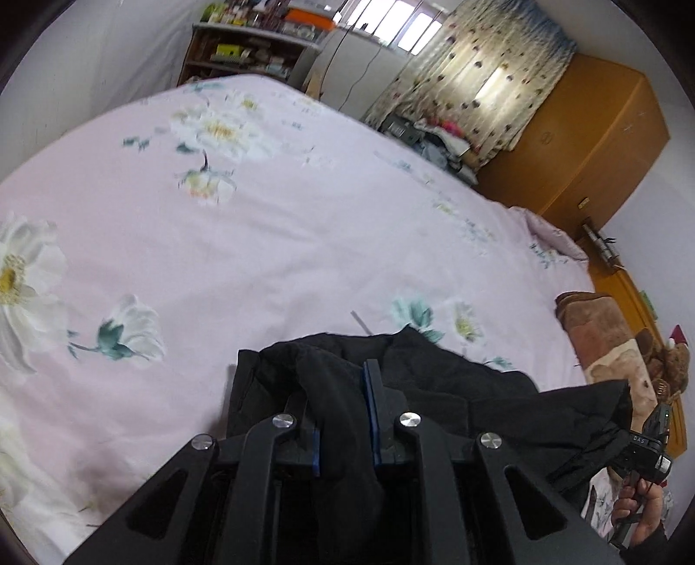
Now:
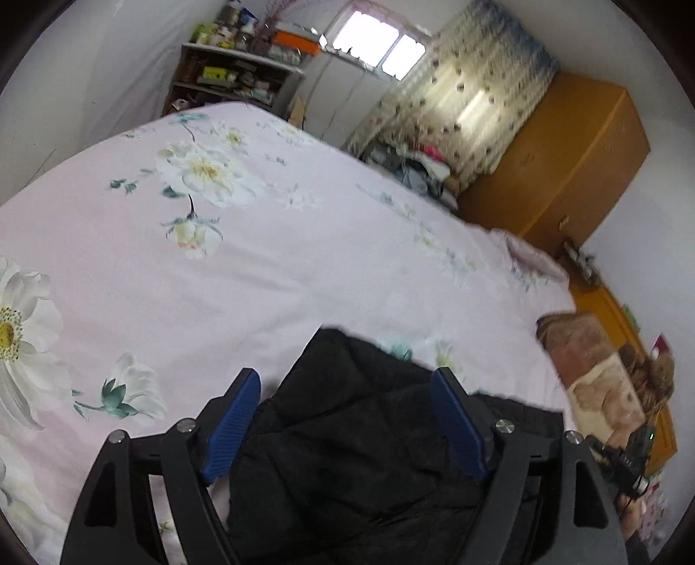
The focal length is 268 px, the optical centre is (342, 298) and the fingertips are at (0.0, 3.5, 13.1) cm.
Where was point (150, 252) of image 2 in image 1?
[161, 200]
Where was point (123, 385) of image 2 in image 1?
[121, 325]
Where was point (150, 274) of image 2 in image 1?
[160, 220]
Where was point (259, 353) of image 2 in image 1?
[270, 297]
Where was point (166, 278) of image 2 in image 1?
[176, 224]
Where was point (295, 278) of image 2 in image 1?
[310, 229]
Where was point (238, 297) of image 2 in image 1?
[250, 242]
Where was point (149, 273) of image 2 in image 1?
[159, 219]
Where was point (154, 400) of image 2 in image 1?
[153, 341]
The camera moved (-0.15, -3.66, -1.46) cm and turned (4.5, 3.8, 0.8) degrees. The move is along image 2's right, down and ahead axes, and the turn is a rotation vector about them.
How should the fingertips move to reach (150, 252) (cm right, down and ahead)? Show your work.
In image 1: (161, 200)
Lens distortion: too large to triangulate
Depth ≈ 24.3 cm
Right of the camera ≈ -21.8 cm
Down from the camera ≈ -5.3 cm
Offset = (right, down, depth) - fingertips = (-21.8, -5.3, 24.3) - (0.0, 3.5, 13.1) = (-21.8, -8.8, 11.2) cm
Would the fingertips close on that exact spot? no
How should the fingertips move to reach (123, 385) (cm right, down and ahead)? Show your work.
In image 1: (121, 325)
Lens distortion: too large to triangulate
Depth ≈ 15.9 cm
Right of the camera ≈ -18.5 cm
Down from the camera ≈ 7.3 cm
Offset = (right, down, depth) - fingertips = (-18.5, 7.3, 15.9) - (0.0, 3.5, 13.1) = (-18.5, 3.8, 2.8) cm
Would the fingertips close on that exact spot? no
